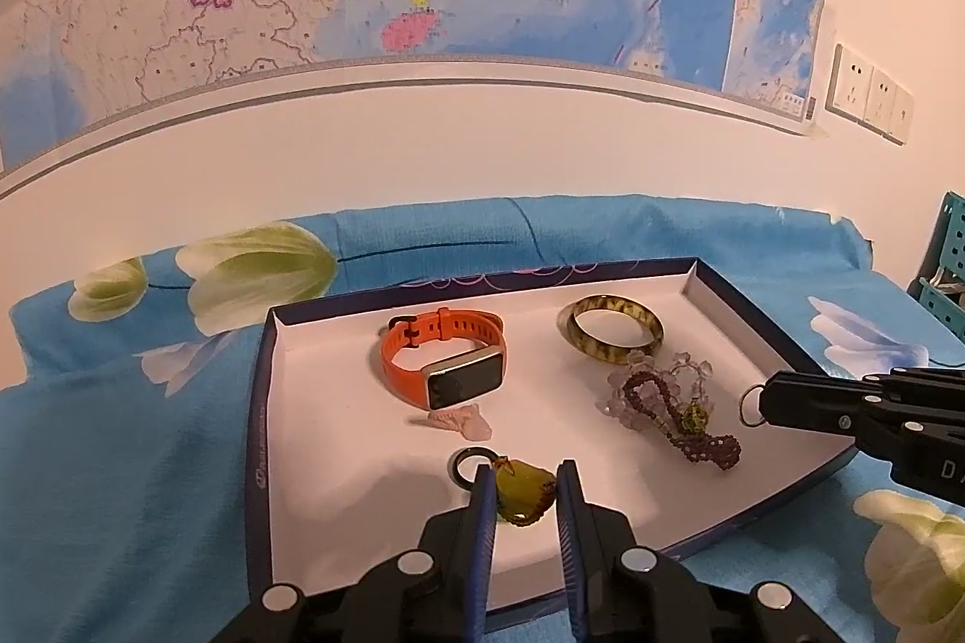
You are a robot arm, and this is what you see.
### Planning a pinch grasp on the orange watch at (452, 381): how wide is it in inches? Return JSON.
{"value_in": 2.4}

